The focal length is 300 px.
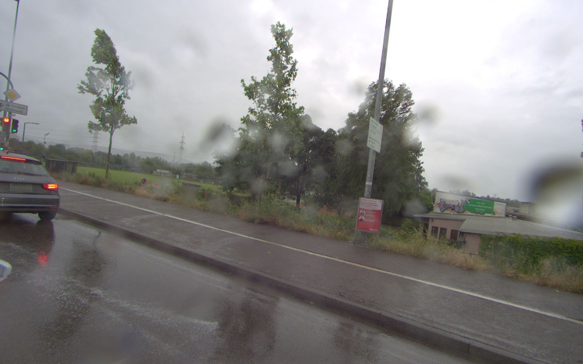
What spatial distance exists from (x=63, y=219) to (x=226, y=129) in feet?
128

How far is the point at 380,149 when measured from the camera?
8475 mm

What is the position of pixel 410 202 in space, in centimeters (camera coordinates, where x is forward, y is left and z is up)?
(4638, -1829, -178)

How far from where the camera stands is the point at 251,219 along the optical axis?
32.2 feet

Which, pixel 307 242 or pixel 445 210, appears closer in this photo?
pixel 307 242

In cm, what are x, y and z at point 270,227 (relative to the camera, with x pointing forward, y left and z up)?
(923, 68, -112)

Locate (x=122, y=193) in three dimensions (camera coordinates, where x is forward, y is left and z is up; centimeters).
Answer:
(1351, 769, -16)

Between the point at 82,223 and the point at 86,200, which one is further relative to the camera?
the point at 86,200

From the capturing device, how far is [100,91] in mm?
16716

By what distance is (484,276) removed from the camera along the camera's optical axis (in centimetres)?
633

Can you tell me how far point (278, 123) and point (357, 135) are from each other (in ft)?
79.5

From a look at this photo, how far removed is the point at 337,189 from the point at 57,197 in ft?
103

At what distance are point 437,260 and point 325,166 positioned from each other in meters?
31.9

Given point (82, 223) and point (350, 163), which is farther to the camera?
point (350, 163)

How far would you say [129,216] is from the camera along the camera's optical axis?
8508mm

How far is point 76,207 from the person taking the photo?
885cm

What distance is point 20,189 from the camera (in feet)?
20.0

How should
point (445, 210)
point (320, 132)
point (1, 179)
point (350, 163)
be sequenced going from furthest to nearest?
point (445, 210) → point (320, 132) → point (350, 163) → point (1, 179)

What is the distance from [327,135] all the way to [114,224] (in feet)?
114

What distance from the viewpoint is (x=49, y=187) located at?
6593 millimetres

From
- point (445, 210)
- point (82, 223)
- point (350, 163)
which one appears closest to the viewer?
point (82, 223)

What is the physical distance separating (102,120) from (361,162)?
2447cm

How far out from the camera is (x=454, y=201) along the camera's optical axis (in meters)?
50.6
